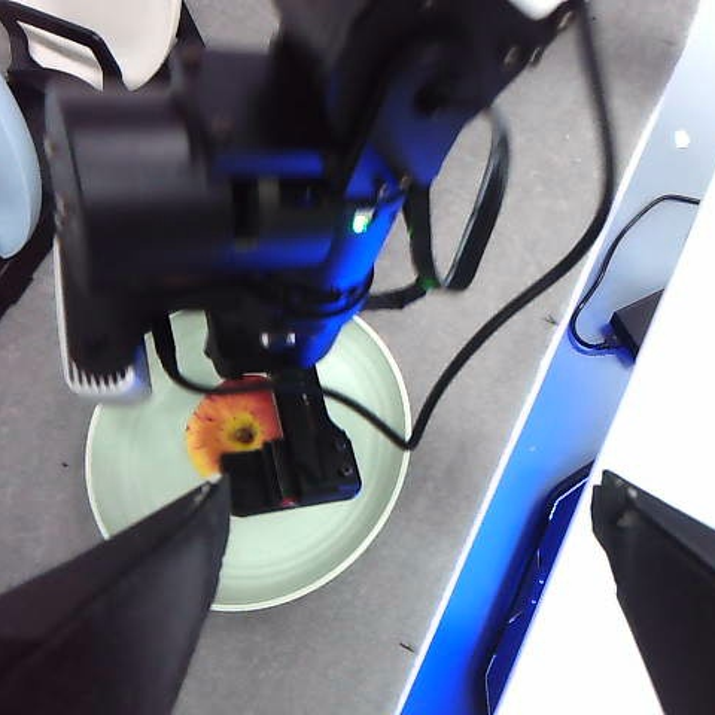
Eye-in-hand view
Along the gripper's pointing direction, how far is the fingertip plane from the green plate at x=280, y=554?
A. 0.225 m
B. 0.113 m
A

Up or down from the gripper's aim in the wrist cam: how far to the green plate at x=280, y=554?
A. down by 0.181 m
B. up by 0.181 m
A

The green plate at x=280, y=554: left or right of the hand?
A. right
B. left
B

